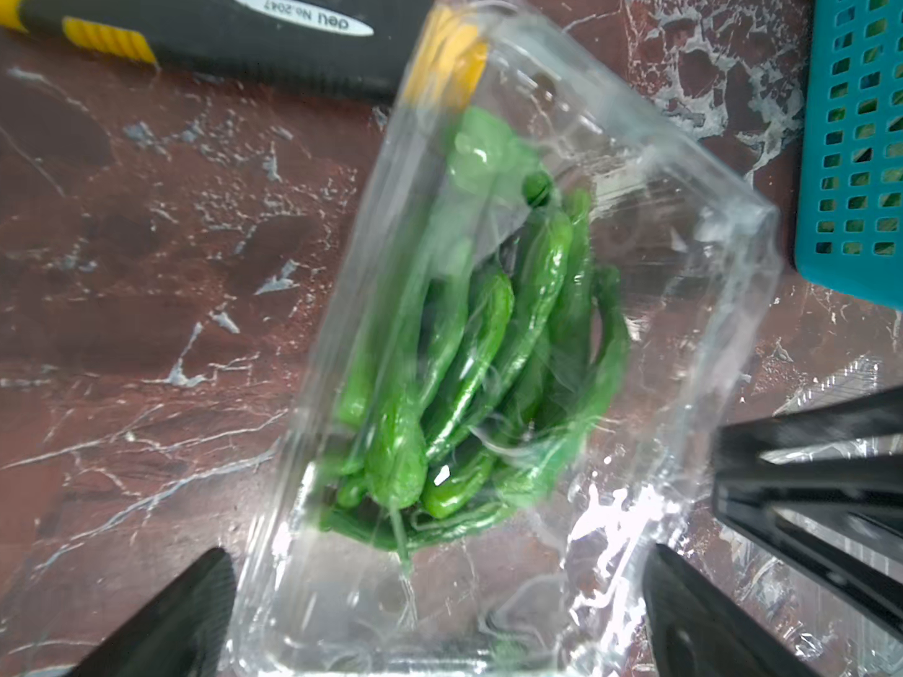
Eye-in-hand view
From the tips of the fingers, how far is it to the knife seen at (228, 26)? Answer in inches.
5.5 in
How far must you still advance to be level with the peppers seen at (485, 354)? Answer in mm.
53 mm
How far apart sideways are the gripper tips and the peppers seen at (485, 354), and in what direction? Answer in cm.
right by 1.6 cm
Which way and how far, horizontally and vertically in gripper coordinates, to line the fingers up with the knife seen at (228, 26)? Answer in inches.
left by 2.2 in, up by 4.1 in
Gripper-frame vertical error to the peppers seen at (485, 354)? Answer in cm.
up by 2.1 cm
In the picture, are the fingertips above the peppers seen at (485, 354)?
no
